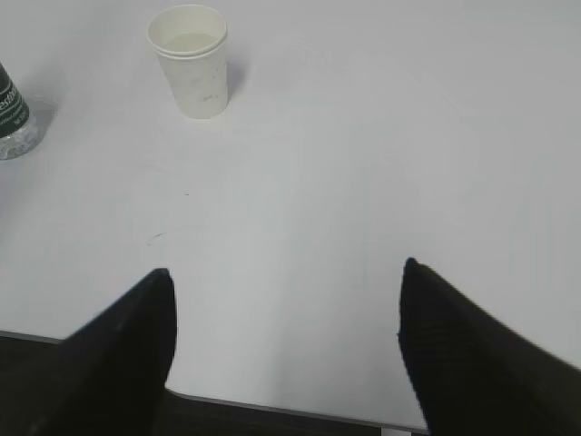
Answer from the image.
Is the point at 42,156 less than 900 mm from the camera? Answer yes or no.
yes
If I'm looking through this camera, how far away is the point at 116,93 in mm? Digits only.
487
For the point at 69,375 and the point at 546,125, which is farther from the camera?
point at 546,125
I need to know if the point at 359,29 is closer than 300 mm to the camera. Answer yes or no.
no
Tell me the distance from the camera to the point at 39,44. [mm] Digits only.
534
